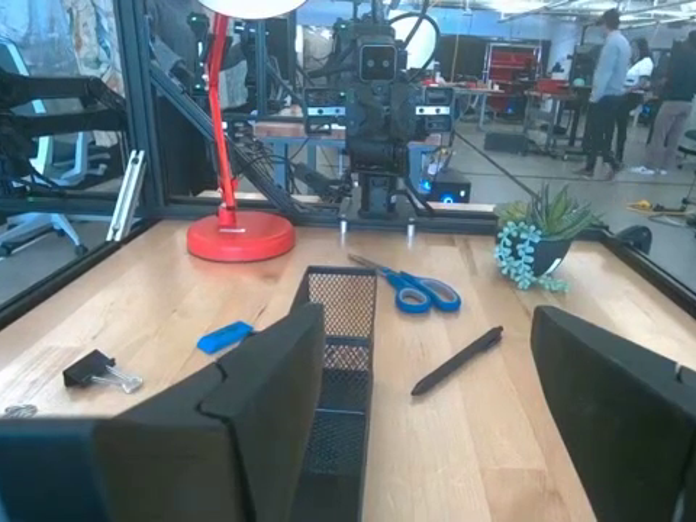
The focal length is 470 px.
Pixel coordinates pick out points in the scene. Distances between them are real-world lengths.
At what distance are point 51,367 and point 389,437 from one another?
287 mm

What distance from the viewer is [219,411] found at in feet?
0.206

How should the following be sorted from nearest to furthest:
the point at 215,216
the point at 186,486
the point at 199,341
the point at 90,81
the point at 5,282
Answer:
the point at 186,486, the point at 199,341, the point at 215,216, the point at 90,81, the point at 5,282

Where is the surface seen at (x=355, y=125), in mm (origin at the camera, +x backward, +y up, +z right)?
(-567, 163, 11)

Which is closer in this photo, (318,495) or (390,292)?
(318,495)

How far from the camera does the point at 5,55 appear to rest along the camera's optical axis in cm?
235.1

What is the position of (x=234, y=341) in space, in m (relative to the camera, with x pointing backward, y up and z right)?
(-0.447, -0.075, -0.105)

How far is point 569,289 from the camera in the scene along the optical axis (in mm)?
567

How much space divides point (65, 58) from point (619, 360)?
375.7cm

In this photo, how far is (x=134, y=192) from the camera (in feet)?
2.367

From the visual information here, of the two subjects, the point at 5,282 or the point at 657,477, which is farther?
the point at 5,282

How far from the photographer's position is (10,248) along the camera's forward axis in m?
2.734

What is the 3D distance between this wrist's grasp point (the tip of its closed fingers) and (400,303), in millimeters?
406

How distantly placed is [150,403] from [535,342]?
8.0 cm

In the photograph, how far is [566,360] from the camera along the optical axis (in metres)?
0.089

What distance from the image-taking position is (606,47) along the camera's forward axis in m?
3.662

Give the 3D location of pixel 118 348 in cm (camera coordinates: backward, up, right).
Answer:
(-43.6, -7.9, -20.5)

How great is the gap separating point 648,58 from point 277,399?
180.61 inches

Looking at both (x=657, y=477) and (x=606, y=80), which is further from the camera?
(x=606, y=80)

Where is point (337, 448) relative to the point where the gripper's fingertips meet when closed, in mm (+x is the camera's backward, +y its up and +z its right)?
(-186, -99, -25)

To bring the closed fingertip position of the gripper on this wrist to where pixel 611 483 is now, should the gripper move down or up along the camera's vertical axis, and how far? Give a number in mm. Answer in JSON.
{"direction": "down", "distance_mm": 19}

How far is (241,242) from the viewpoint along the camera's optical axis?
0.621 meters

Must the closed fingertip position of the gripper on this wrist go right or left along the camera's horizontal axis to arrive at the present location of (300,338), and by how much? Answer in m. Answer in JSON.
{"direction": "left", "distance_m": 0.027}

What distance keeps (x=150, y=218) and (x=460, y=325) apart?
1.765 feet

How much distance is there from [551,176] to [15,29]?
3812mm

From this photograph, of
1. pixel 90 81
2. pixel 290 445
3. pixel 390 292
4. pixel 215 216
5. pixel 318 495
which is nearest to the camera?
pixel 290 445

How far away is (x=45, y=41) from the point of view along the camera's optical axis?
290.0 centimetres
